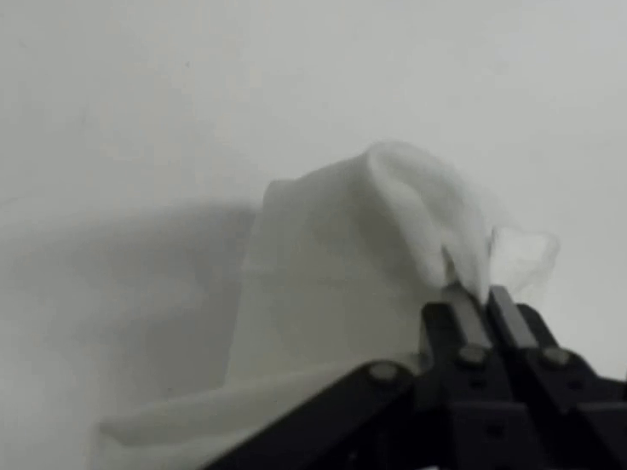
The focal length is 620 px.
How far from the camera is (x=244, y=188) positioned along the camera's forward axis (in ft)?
1.160

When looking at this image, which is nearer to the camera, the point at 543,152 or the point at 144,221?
the point at 144,221

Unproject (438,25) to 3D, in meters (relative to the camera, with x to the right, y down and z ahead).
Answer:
(0.080, -0.134, 0.401)

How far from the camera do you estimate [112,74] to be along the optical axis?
0.364 metres

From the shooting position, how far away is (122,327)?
1.070 ft

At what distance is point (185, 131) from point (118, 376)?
0.138m

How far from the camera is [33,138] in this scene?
34.8cm

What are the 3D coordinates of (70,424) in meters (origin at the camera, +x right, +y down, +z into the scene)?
(-0.118, 0.093, 0.311)

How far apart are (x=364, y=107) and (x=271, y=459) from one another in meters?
0.304

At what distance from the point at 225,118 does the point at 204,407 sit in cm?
22.8

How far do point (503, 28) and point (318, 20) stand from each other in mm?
122

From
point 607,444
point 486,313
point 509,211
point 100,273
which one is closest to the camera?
point 607,444

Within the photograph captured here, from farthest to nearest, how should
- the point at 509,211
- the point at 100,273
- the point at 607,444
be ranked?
the point at 509,211
the point at 100,273
the point at 607,444

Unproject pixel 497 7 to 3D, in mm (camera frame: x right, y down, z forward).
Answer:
(121, -150, 411)

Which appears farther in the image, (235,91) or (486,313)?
(235,91)

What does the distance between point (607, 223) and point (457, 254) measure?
10.01 inches

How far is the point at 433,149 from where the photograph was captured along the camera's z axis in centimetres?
37.5

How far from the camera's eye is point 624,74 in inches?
15.98

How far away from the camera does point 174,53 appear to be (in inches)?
14.65

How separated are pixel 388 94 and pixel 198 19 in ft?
0.397

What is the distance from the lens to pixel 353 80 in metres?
0.382

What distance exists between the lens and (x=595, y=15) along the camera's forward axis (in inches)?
16.40
